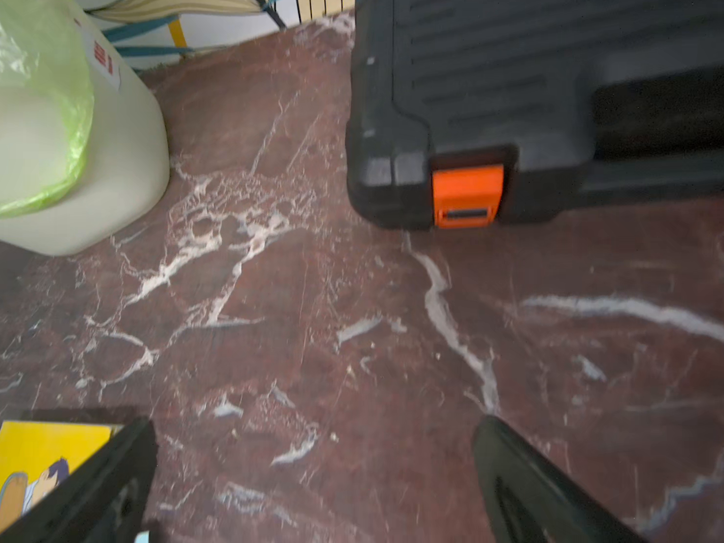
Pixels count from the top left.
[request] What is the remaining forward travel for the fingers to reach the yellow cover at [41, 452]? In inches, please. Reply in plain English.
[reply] Projected onto the approach axis, the distance from the fingertips to the yellow cover at [41, 452] comes to 4.1 in.
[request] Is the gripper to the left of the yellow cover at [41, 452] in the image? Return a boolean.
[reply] False
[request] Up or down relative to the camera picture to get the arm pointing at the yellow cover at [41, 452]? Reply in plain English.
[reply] Seen from the hand camera, aiming at the yellow cover at [41, 452] calls for a shift down.
